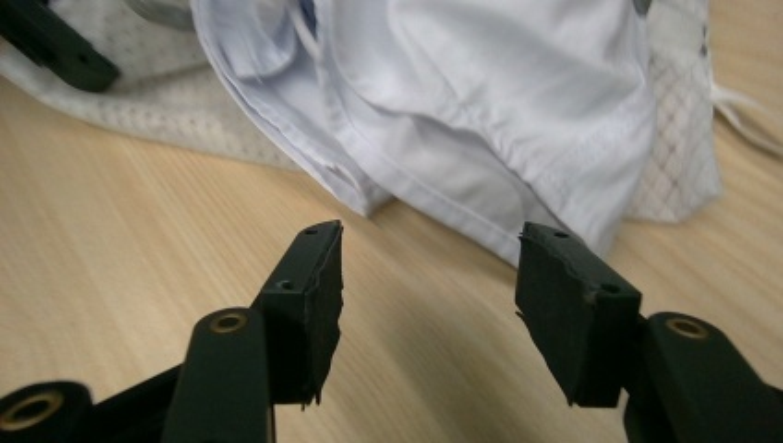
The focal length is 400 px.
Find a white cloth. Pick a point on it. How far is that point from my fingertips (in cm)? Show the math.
Where the fingertips would meet: pixel (422, 244), depth ≈ 11.2 cm
White cloth: pixel (481, 102), depth ≈ 13.0 cm
Ahead = object depth − fingertip depth = 13.0 − 11.2 = 1.8 cm
Right of the fingertips ≈ 2.0 cm
Down from the fingertips ≈ -4.5 cm
Distance = √(ahead² + right² + down²) = √(1.8² + 2.0² + (-4.5)²) = 5.2 cm
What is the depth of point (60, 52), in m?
0.150
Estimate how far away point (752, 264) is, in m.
0.128
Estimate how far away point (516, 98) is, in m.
0.132
